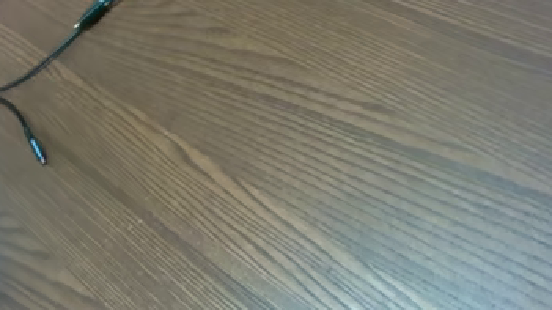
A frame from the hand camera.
In this picture, how far from the camera is point (x=461, y=110)?
(A) 183 centimeters (B) 88 centimeters (C) 43 centimeters
(C) 43 centimeters
Determine whether point (x=315, y=81) is located at a distance greater than 20 centimeters from the camera.
(A) Yes (B) No
(A) Yes
Point (x=197, y=134) — depth?
(A) 33 centimeters (B) 49 centimeters
(B) 49 centimeters
How far away does point (x=471, y=112) sit from the point where this was shot?
(A) 42 centimeters (B) 71 centimeters
(A) 42 centimeters
I want to know how far point (x=261, y=85) is from the camera.
(A) 22 centimeters (B) 105 centimeters (C) 49 centimeters
(C) 49 centimeters
how far away is point (x=117, y=208) from the camera in this shot
(A) 48 centimeters (B) 74 centimeters (C) 20 centimeters (D) 31 centimeters
(A) 48 centimeters
Guess how far point (x=244, y=156) is from the lens.
(A) 21 centimeters (B) 46 centimeters
(B) 46 centimeters
